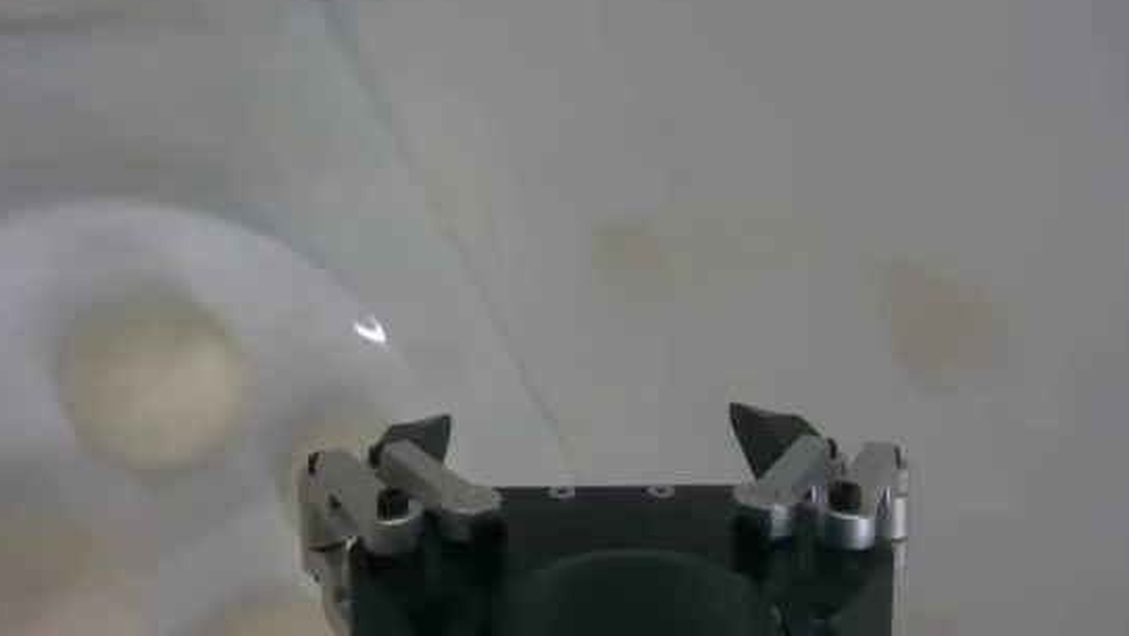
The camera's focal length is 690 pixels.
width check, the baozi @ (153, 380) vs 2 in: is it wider Yep.
